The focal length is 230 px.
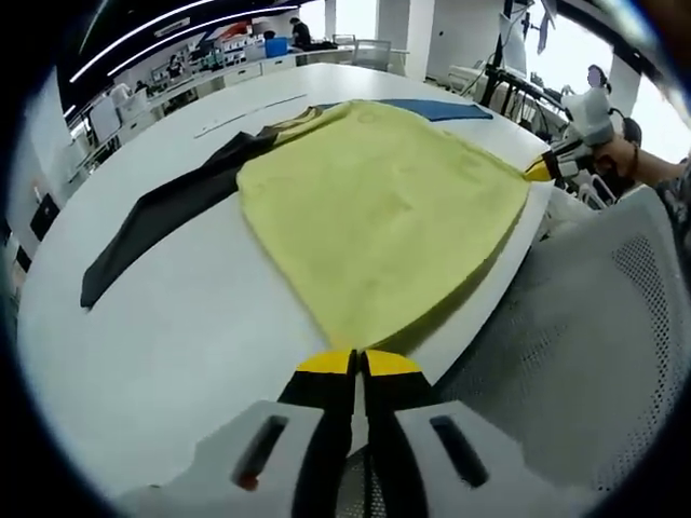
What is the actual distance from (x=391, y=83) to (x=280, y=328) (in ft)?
2.44

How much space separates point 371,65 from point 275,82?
2.24 meters

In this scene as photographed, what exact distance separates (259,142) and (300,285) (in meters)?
0.23

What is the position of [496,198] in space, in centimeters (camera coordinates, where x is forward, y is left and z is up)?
(23.7, -17.3, 7.0)

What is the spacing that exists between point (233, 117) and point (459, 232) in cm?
52.4

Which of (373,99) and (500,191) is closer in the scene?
(500,191)

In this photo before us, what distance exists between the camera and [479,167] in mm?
272

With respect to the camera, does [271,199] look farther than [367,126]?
No

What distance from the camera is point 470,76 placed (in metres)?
1.44

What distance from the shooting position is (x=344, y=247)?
18.9 cm

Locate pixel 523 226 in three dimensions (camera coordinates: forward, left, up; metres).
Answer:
(0.217, -0.199, 0.034)

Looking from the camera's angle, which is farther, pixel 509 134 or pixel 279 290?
pixel 509 134

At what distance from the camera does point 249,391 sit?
12.3 cm

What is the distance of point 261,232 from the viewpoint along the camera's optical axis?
0.657ft

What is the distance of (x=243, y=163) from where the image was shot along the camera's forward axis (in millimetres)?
269

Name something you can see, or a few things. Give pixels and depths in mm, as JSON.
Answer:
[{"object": "black sleeve", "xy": [161, 210], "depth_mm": 221}, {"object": "yellow garment", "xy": [378, 210], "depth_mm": 214}, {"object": "white table", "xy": [184, 325], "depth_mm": 145}]

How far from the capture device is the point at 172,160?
310mm

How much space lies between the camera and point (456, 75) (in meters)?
2.01
